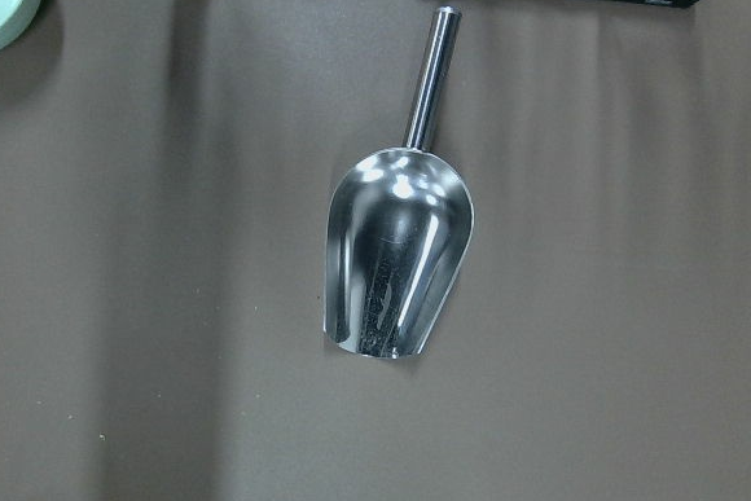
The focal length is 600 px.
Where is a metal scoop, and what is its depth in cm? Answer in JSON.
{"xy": [402, 218], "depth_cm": 41.3}
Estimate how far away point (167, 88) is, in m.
0.439
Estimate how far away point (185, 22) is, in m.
0.441
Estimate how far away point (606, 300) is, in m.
0.447
